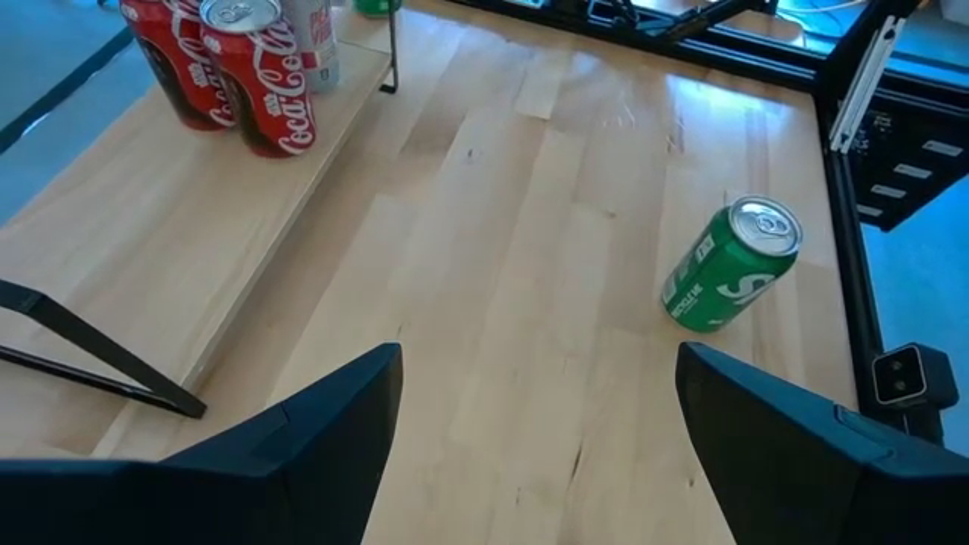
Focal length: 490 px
Q: Suppose this picture is shown in an ordinary, unmirrored preview. Does the red can at [247, 29] appear on the right or left side of the green can at [742, 255]? Answer in JSON.
A: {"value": "left"}
Q: Scanning the photo from the right edge inward, does the red can at [247, 29] show up earlier than the green can at [742, 255]? Answer in JSON.
A: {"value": "no"}
